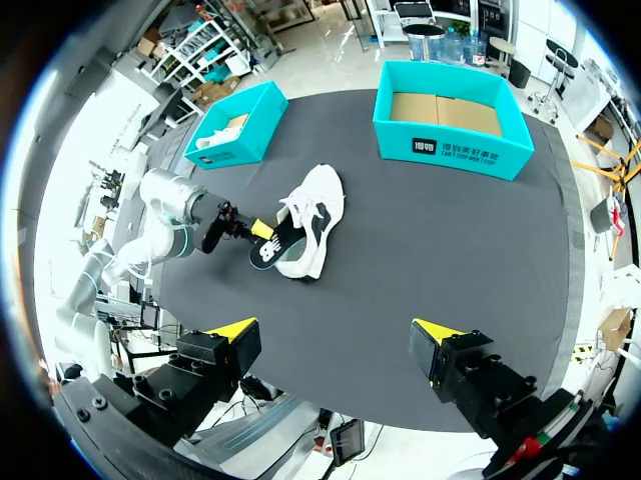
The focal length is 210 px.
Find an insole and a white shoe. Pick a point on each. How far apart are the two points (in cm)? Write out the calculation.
Insole: at (265, 252), depth ≈ 42.2 cm
White shoe: at (314, 205), depth ≈ 44.7 cm
Offset in the image plane ≈ 14.3 cm
Depth offset = 44.7 - 42.2 = 2.5 cm
Total distance = √(offset in the image plane² + depth offset²) = √(14.3² + 2.5²) = 14.5 cm
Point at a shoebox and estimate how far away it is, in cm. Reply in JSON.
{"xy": [254, 109], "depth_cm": 53.9}
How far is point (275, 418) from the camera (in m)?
0.584
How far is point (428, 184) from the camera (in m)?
0.459
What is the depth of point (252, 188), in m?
0.625
